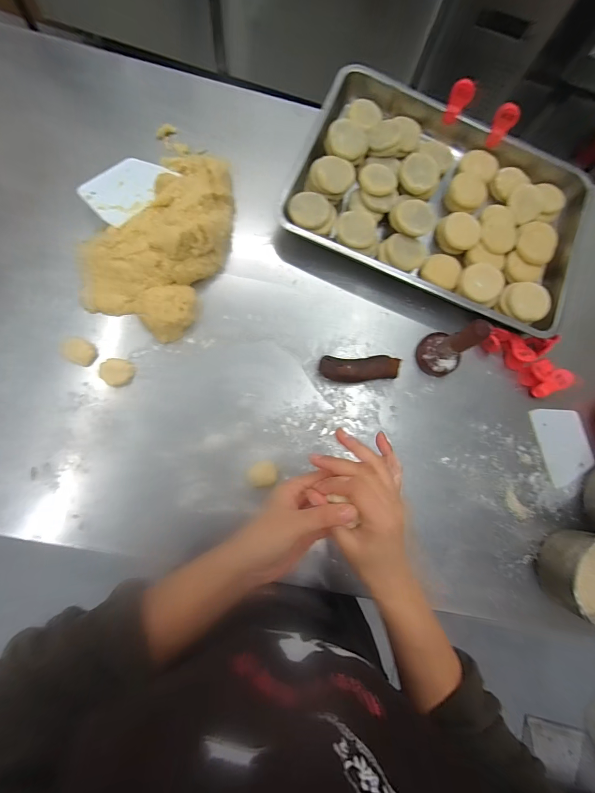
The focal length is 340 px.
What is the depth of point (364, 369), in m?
0.52
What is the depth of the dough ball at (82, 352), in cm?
50.0
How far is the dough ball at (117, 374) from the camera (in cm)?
49.6
